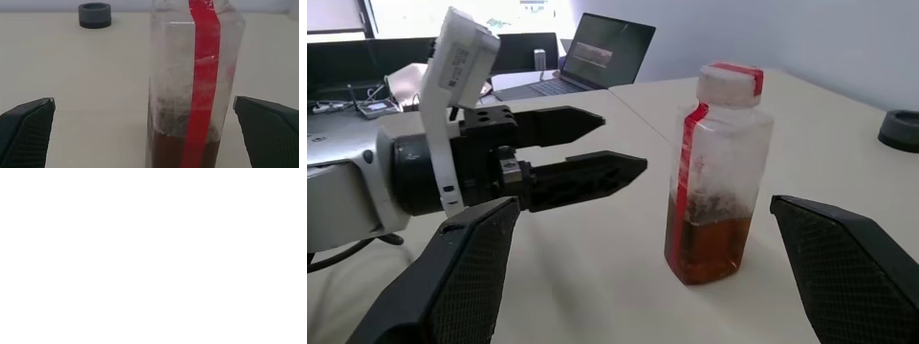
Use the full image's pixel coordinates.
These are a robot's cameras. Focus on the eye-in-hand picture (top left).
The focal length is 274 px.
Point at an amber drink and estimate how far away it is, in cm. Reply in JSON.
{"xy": [184, 167], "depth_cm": 16.6}
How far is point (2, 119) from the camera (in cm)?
7.7
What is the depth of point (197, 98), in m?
0.144
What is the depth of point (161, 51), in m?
0.140
